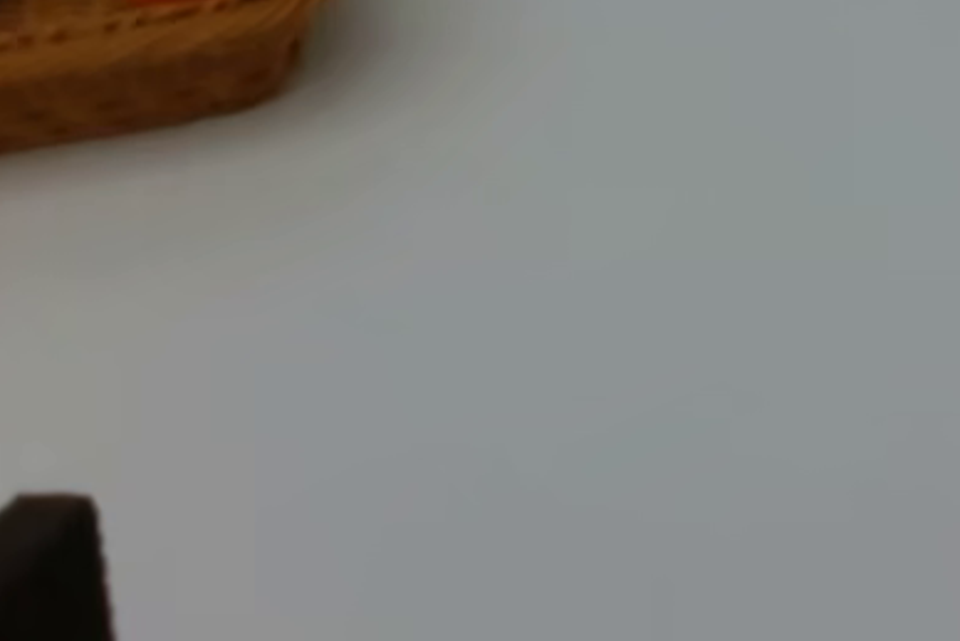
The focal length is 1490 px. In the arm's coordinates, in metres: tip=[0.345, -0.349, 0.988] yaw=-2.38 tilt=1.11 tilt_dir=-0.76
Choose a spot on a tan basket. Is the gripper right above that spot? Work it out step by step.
Tan basket: pixel (55, 45)
Where the gripper would land: below the image
Gap right in the image ≈ -0.189 m
Gap up in the image ≈ 0.294 m
Image right, in the arm's axes = (cos(yaw), sin(yaw)) = (cos(-2.38), sin(-2.38)) = (-0.724, -0.690)
Image up, in the arm's axes = (-sin(yaw), cos(yaw)) = (0.690, -0.724)
Move = gap right × image right + gap up × image up = -0.189 × (-0.724, -0.690) + 0.294 × (0.690, -0.724) = (0.340, -0.082) m
New position = tip + move = (0.345, -0.349) + (0.340, -0.082) = (0.685, -0.431) m
Length of the move = √(0.340² + (-0.082)²) = 0.350 m
Lined up (within 0.02 m)? 0.350 ≥ 0.02, so no
